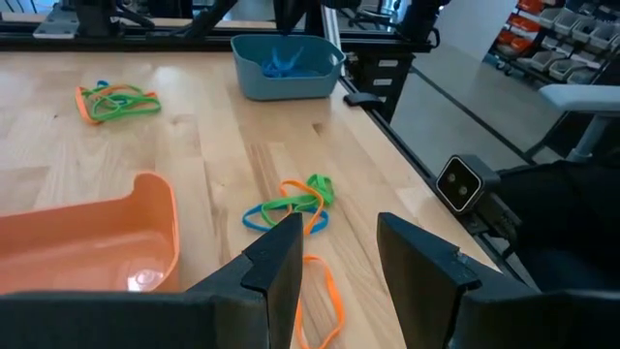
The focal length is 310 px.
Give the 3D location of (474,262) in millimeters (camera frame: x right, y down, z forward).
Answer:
(36, 19, 70)

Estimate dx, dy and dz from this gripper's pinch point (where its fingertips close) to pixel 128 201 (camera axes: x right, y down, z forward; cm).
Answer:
(-14.8, -0.1, 12.3)

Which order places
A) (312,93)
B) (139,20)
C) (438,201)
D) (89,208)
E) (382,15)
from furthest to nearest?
(382,15) → (139,20) → (312,93) → (438,201) → (89,208)

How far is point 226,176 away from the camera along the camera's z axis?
31.9 cm

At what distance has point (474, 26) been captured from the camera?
10.820 feet

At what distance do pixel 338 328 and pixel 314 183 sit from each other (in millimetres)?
141

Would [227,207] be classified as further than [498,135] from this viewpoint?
No

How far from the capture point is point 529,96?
109.69 inches

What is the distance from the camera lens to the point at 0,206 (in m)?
0.258

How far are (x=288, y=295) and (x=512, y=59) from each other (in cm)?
375.5

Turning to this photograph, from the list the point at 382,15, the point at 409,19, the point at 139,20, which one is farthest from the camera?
the point at 382,15

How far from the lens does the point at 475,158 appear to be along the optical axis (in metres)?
0.307

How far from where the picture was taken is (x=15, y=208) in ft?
0.844

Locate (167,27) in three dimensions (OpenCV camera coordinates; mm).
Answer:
(-257, -265, 551)

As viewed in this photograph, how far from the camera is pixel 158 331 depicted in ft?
0.115

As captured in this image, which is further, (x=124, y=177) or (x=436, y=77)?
(x=436, y=77)

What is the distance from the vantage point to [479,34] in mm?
3276

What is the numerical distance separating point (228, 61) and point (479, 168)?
1.384 feet

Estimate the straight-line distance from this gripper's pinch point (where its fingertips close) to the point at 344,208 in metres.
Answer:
0.199

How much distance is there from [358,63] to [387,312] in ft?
1.777

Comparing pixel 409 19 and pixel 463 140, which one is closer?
pixel 409 19

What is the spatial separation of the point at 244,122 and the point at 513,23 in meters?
3.621

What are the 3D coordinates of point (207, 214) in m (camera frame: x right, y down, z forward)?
(-0.093, 0.033, 0.279)

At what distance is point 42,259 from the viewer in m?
0.223

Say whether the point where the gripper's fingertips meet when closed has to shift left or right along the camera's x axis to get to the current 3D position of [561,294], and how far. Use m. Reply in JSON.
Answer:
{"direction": "right", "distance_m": 0.021}

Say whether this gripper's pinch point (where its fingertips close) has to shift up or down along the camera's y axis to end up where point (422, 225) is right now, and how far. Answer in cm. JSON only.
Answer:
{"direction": "down", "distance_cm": 2.7}

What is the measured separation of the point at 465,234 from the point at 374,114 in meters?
0.220
